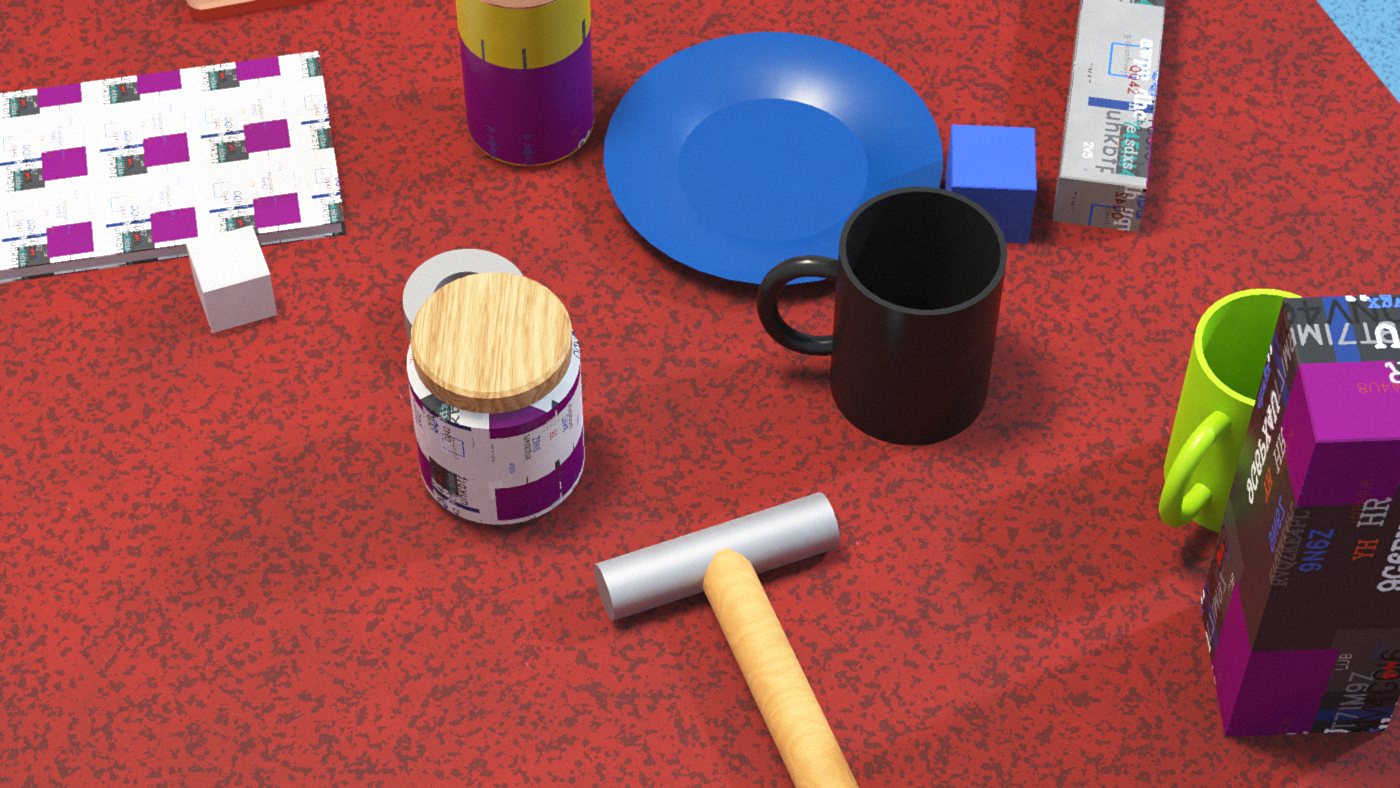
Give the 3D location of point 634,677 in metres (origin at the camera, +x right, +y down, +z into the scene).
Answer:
(-0.029, 0.127, 1.234)

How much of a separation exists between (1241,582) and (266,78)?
0.583 metres

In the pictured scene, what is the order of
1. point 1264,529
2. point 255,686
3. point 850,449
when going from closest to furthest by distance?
point 1264,529 → point 255,686 → point 850,449

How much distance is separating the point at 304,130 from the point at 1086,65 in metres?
0.403

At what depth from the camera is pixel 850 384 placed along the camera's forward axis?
129.9cm

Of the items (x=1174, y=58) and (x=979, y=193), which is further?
(x=1174, y=58)

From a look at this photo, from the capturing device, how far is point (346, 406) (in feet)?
4.347

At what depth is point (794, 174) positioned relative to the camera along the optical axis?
1411 mm

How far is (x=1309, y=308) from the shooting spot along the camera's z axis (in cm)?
108.0

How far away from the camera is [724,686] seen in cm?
123.2

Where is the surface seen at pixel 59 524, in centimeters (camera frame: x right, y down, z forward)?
(-29.8, 6.1, 128.3)

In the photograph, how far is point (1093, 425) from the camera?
132.1cm

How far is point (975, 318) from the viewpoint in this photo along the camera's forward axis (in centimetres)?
124.8

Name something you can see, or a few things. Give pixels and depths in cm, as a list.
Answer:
- jar (496, 398): 120.5 cm
- box (1314, 530): 108.9 cm

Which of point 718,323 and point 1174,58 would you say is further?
point 1174,58

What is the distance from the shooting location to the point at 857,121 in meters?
1.431

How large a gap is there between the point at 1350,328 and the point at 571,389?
13.75 inches

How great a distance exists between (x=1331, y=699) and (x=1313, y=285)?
0.854ft
